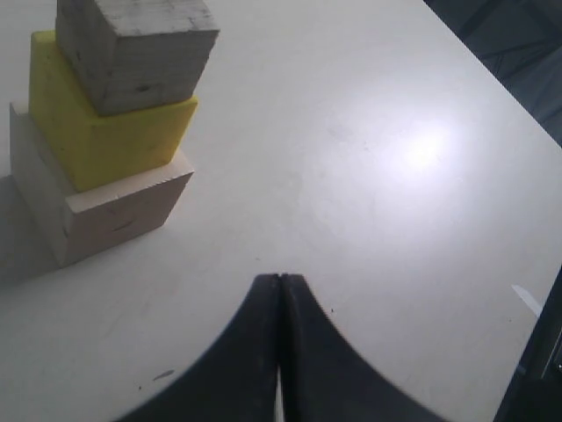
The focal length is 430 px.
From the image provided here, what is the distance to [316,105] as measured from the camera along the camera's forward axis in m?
0.521

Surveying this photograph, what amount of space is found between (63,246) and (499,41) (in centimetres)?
263.5

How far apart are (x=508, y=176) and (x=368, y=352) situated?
41.2 centimetres

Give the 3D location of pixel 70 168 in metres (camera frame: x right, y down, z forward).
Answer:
(-0.112, -0.013, 0.234)

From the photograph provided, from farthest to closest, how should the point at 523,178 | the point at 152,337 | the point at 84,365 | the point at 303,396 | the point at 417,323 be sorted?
1. the point at 523,178
2. the point at 417,323
3. the point at 152,337
4. the point at 84,365
5. the point at 303,396

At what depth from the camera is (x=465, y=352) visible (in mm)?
426

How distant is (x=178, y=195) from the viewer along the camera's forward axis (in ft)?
1.004

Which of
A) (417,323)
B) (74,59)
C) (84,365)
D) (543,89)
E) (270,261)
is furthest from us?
(543,89)

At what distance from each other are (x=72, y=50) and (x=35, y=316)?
0.172 metres

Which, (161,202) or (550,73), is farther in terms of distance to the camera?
(550,73)

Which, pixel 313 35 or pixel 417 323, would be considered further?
pixel 313 35

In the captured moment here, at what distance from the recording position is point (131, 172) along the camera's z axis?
0.843 feet

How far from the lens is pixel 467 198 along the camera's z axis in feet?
1.859

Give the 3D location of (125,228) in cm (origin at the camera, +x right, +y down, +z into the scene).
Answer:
(-10.6, 2.5, 29.8)

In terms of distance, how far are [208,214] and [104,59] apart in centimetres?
20.7

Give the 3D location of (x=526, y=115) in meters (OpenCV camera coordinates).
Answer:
(0.446, -0.137, 0.789)

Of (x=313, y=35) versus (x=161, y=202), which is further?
(x=313, y=35)

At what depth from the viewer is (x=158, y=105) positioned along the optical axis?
0.217 meters

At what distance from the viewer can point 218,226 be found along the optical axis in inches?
14.54

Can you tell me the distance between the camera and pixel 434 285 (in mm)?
454

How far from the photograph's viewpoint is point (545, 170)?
2.340 ft

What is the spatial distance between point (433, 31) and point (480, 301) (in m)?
0.520

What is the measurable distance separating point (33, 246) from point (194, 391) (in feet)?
0.905
